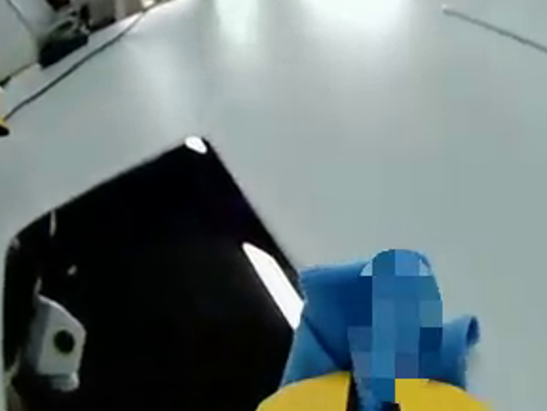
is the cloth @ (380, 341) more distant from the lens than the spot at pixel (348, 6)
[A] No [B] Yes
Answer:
[A]
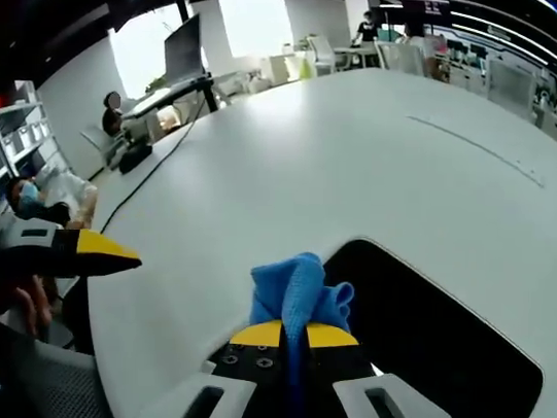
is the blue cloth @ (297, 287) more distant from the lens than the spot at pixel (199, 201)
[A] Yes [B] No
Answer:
[B]
